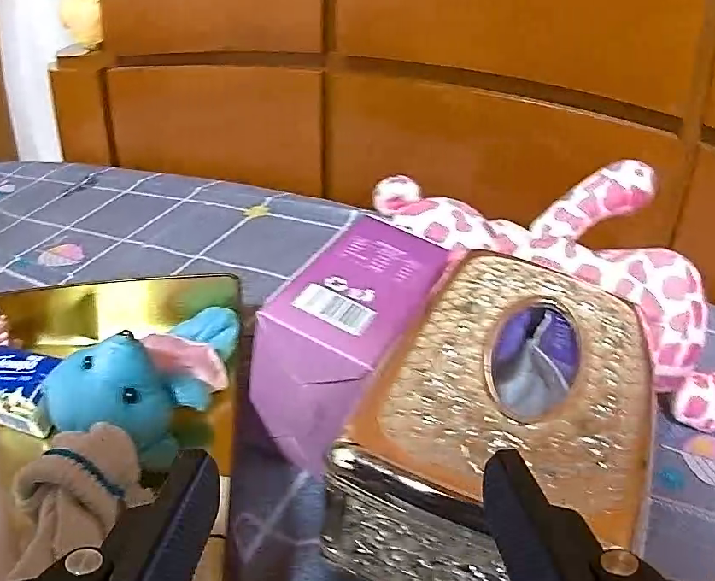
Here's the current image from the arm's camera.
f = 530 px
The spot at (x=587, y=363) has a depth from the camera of 8.4 in.
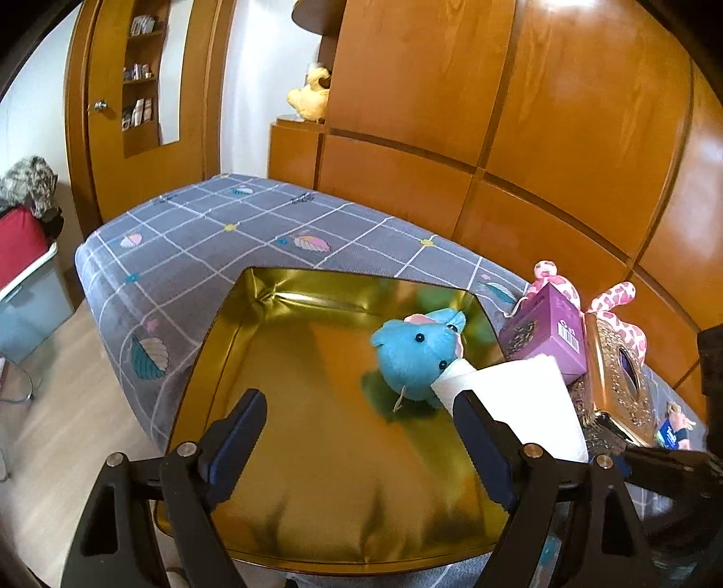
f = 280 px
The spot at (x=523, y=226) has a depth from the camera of 18.5 in.
